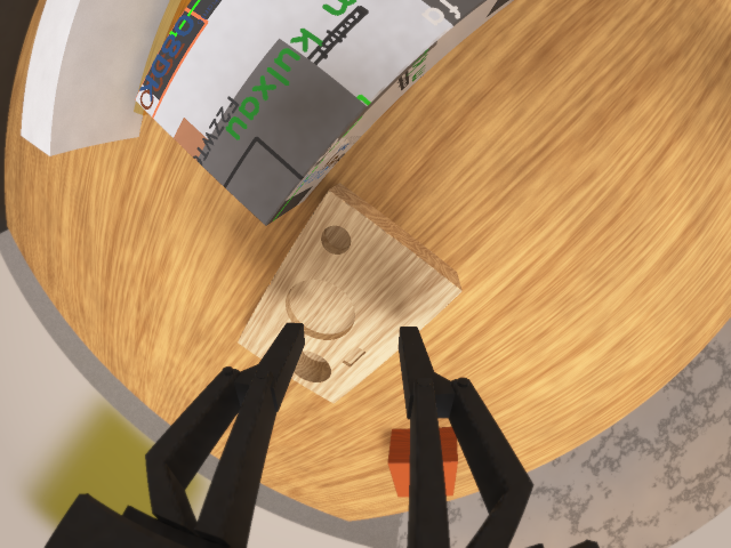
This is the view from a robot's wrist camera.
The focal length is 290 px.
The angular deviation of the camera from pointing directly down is 28 degrees.
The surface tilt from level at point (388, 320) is 0 degrees.
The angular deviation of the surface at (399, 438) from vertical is 0 degrees.
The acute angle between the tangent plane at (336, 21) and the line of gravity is 90 degrees.
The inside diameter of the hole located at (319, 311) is 5 cm.
